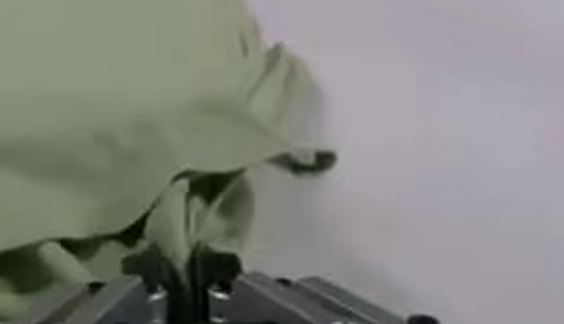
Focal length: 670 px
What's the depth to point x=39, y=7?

Around 15.3 inches

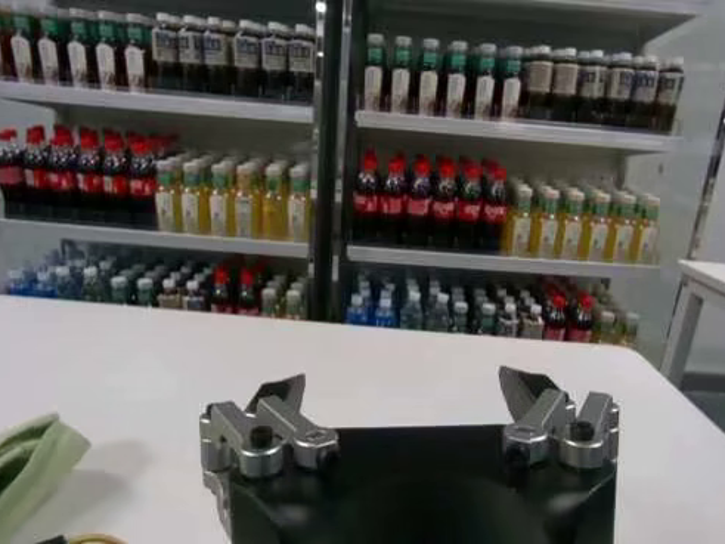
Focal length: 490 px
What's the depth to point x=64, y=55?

Around 52.7 inches

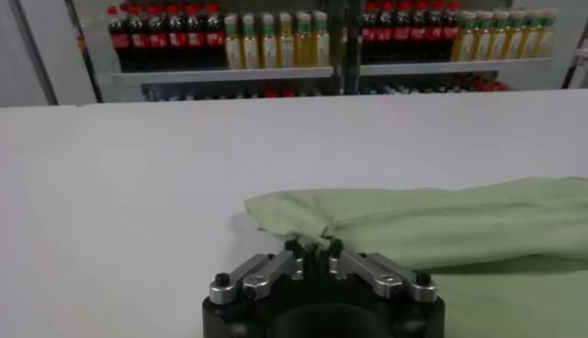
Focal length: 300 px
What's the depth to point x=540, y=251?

Around 9.4 inches

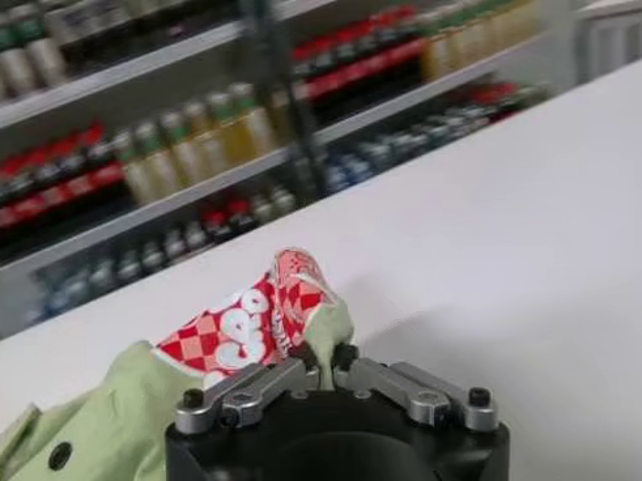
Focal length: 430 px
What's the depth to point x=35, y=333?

Around 20.0 inches

